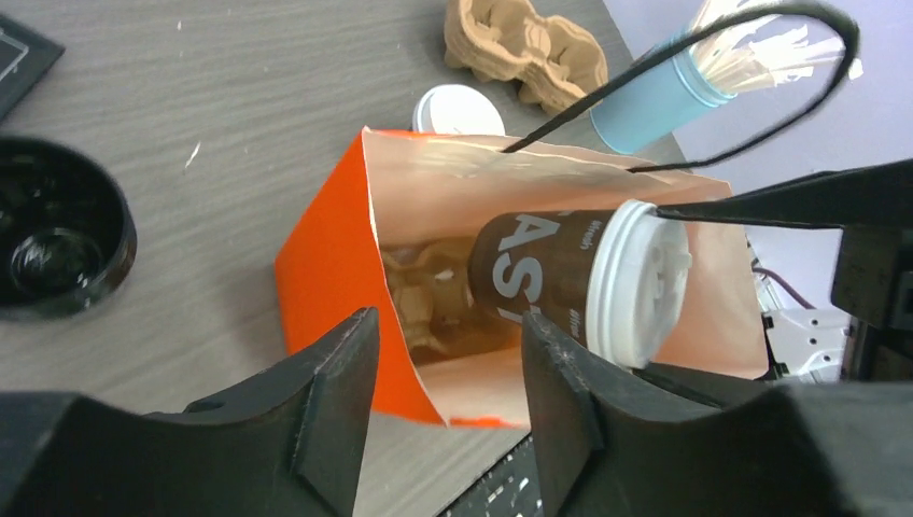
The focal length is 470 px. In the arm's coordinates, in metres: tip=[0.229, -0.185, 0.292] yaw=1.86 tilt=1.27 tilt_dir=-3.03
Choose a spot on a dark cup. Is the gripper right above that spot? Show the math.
Dark cup: at (68, 231)
Going straight down, the gripper lands at: (287, 385)
Gap right in the image: about -0.157 m
Gap up in the image: about 0.087 m
Image right, in the arm's axes = (cos(yaw), sin(yaw)) = (cos(1.86), sin(1.86)) = (-0.285, 0.958)
Image up, in the arm's axes = (-sin(yaw), cos(yaw)) = (-0.958, -0.285)
Move = gap right * image right + gap up * image up = -0.157 * (-0.285, 0.958) + 0.087 * (-0.958, -0.285) = (-0.039, -0.175) m
New position = tip + move = (0.229, -0.185) + (-0.039, -0.175) = (0.190, -0.360) m
Distance to move = sqrt((-0.039)^2 + (-0.175)^2) = 0.179 m
Lined up (within 0.02 m)? 0.179 >= 0.02, so no
